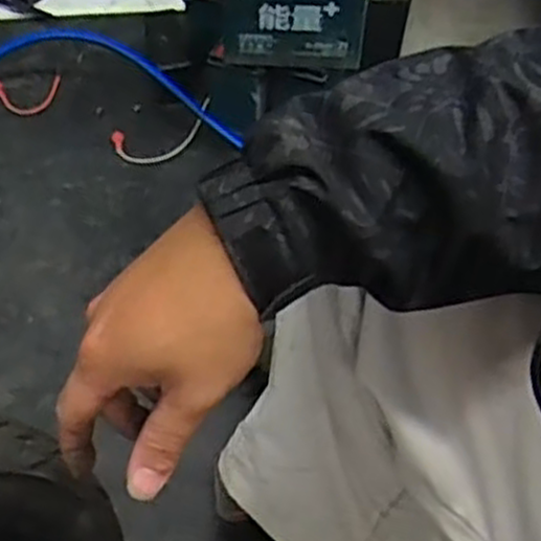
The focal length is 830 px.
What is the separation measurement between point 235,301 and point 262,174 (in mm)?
58

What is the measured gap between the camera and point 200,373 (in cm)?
38.4

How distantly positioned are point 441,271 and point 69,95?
1005mm

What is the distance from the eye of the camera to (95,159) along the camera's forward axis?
119.0 centimetres

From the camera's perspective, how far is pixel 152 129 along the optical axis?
123.9cm

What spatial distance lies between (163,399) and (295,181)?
123 mm

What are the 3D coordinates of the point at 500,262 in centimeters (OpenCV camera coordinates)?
(10.3, -0.4, 38.4)

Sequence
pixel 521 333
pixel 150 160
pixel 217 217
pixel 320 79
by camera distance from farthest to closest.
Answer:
pixel 150 160
pixel 320 79
pixel 521 333
pixel 217 217

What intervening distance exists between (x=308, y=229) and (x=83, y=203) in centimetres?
82.6

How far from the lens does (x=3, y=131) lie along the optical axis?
4.025 feet

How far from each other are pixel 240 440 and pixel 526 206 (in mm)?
367

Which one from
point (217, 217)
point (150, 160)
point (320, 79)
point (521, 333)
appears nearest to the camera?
point (217, 217)

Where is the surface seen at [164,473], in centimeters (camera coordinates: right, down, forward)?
(-5.2, 10.0, 41.1)

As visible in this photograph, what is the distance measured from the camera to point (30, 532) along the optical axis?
1.914ft

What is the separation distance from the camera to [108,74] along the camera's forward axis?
1255mm

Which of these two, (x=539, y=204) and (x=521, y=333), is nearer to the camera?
(x=539, y=204)

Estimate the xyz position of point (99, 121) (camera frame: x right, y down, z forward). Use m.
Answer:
(-0.262, -0.229, 1.243)

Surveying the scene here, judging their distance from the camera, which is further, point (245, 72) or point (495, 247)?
point (245, 72)

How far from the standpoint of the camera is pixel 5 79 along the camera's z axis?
1288mm

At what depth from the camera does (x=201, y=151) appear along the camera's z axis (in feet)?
3.946

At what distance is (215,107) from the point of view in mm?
1171

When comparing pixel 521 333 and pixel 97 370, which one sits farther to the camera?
pixel 521 333

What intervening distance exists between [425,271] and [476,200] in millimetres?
41
